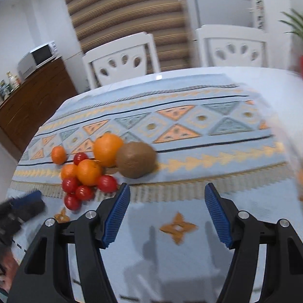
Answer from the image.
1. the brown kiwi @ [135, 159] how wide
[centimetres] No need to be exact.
Roughly 6 centimetres.
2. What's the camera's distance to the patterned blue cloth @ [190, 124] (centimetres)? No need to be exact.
Roughly 28 centimetres.
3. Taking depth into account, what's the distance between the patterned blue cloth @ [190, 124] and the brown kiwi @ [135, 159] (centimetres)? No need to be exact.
Roughly 13 centimetres.
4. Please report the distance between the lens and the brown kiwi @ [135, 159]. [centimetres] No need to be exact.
Roughly 20 centimetres.
